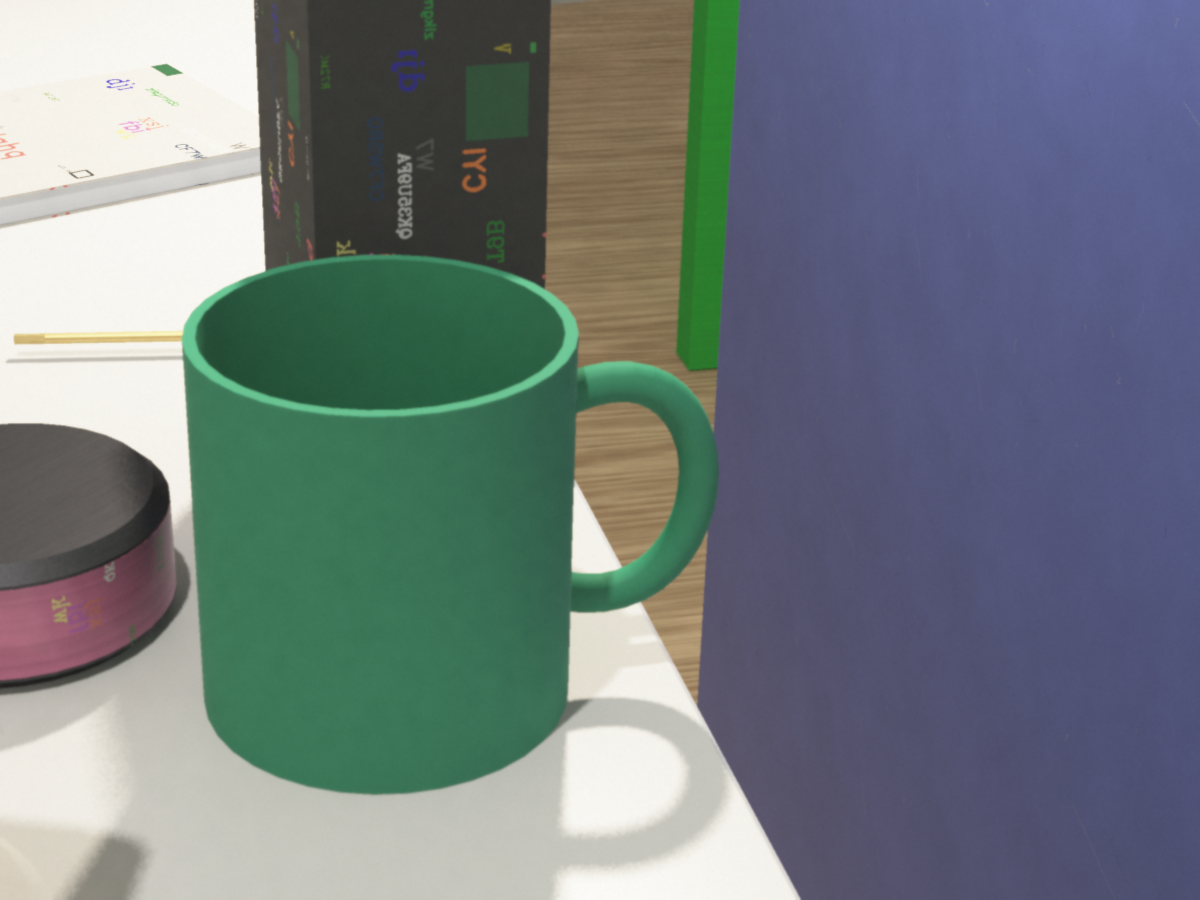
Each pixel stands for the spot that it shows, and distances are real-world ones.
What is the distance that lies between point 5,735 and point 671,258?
2.124m

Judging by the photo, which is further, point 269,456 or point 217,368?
point 217,368

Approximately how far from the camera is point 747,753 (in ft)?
4.709

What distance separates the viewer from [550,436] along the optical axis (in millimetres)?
488

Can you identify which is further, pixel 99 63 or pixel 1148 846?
pixel 99 63

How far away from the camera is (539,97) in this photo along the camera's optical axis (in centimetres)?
56.4

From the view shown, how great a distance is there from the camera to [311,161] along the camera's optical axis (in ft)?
1.818

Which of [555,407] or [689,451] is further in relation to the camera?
[689,451]

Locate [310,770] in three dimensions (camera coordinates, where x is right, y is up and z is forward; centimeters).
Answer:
(-6.7, -7.4, 50.4)

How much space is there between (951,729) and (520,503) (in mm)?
653

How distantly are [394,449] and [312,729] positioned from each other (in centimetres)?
7.6

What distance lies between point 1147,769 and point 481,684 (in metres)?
0.478

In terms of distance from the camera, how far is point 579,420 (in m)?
2.217

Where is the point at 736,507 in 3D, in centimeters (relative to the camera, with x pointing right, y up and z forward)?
(8.8, -3.7, 140.9)

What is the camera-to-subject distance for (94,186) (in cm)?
82.6

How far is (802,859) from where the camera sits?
4.411ft

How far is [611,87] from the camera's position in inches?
125.75
